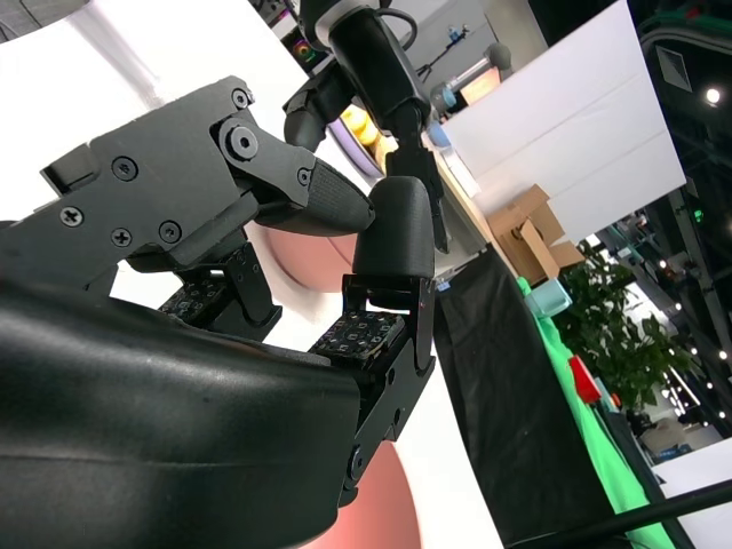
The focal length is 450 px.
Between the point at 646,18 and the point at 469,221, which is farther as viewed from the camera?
the point at 646,18

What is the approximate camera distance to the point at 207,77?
1.551 ft

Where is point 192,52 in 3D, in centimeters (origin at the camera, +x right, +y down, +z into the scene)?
(-18.8, -24.1, 47.7)

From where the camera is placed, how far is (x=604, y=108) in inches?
82.33

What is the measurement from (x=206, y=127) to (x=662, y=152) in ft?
8.733

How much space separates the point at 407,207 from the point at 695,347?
5283 millimetres

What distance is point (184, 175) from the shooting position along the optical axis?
0.079m

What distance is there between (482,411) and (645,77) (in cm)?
190.3

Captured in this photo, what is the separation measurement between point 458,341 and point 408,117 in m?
0.831

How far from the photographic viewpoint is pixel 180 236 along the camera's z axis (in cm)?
7.8

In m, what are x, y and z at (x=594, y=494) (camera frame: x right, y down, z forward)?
(0.374, 0.361, 0.742)

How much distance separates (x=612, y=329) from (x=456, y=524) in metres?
3.650

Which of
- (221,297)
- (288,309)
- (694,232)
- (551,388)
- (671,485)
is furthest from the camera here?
(694,232)

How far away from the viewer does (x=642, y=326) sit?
11.568 feet

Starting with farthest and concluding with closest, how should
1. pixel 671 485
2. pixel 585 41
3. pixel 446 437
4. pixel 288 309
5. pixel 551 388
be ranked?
pixel 585 41 > pixel 671 485 > pixel 551 388 > pixel 446 437 > pixel 288 309

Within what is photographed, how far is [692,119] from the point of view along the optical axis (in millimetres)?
3722

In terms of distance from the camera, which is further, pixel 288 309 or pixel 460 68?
pixel 460 68

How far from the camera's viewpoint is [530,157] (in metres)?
2.197

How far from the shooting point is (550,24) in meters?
3.913

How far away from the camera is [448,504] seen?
0.402 metres

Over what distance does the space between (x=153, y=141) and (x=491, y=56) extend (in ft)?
8.486

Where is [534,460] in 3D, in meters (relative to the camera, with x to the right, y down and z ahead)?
(0.306, 0.339, 0.829)

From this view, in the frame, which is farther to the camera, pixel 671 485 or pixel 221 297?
pixel 671 485
